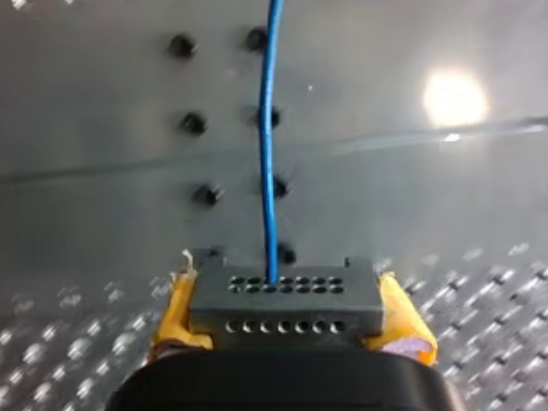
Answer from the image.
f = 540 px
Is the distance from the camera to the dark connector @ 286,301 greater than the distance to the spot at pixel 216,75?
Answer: Nope.
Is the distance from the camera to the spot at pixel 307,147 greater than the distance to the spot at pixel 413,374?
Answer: Yep.
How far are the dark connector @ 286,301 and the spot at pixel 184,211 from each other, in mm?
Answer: Roughly 125 mm.
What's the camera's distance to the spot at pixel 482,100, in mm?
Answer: Roughly 225 mm.
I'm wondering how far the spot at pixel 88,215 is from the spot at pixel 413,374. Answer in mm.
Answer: Roughly 181 mm.
